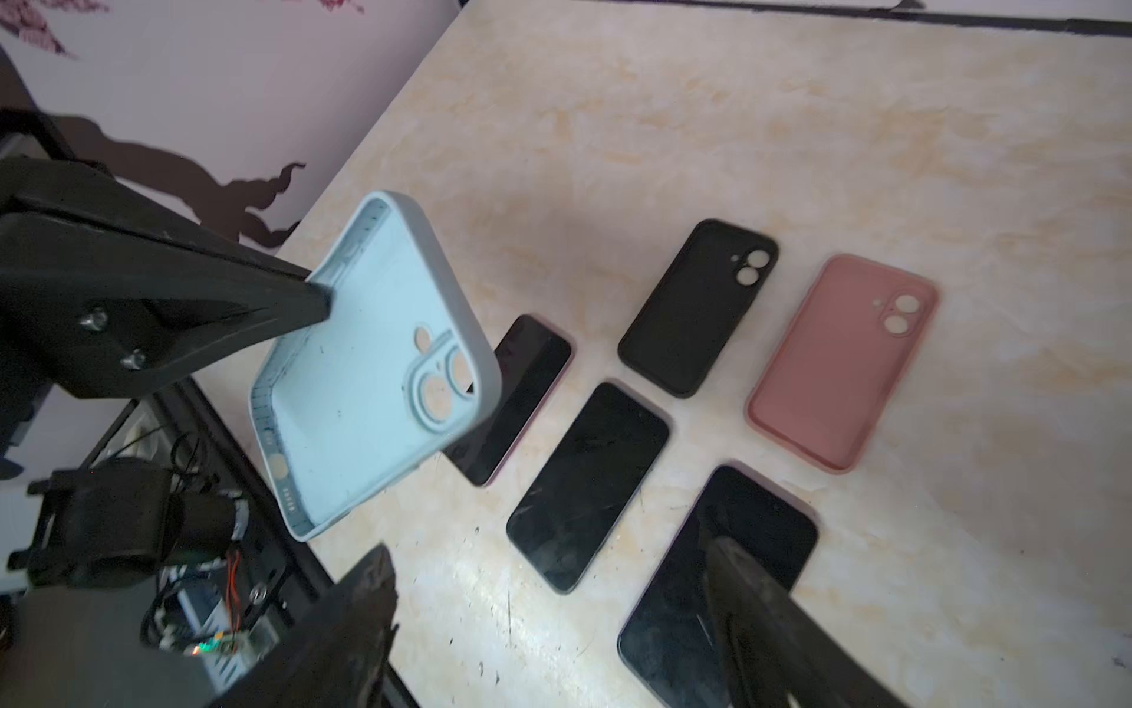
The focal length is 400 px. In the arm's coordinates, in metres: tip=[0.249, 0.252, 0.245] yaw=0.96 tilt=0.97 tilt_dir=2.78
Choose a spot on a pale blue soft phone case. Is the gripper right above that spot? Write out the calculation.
Pale blue soft phone case: pixel (344, 416)
Where the gripper would land: (650, 548)
Gap right in the image ≈ -0.093 m
Gap up in the image ≈ 0.047 m
Image right, in the arm's axes = (cos(yaw), sin(yaw)) = (cos(0.96), sin(0.96)) = (0.574, 0.819)
Image up, in the arm's axes = (-sin(yaw), cos(yaw)) = (-0.819, 0.574)
Move = gap right * image right + gap up * image up = -0.093 * (0.574, 0.819) + 0.047 * (-0.819, 0.574) = (-0.092, -0.049) m
Goal = tip + move = (0.249, 0.252) + (-0.092, -0.049) = (0.157, 0.203) m
Distance to move = sqrt((-0.092)^2 + (-0.049)^2) = 0.104 m
Lined up (within 0.02 m)? 0.104 >= 0.02, so no
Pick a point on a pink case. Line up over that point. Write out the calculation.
Pink case: pixel (827, 384)
Where the gripper would land: (650, 548)
Gap right in the image ≈ 0.138 m
Gap up in the image ≈ 0.101 m
Image right, in the arm's axes = (cos(yaw), sin(yaw)) = (cos(0.96), sin(0.96)) = (0.574, 0.819)
Image up, in the arm's axes = (-sin(yaw), cos(yaw)) = (-0.819, 0.574)
Move = gap right * image right + gap up * image up = 0.138 * (0.574, 0.819) + 0.101 * (-0.819, 0.574) = (-0.004, 0.171) m
Goal = tip + move = (0.249, 0.252) + (-0.004, 0.171) = (0.245, 0.423) m
Distance to move = sqrt((-0.004)^2 + 0.171^2) = 0.171 m
Already lined up (within 0.02 m)? 0.171 >= 0.02, so no
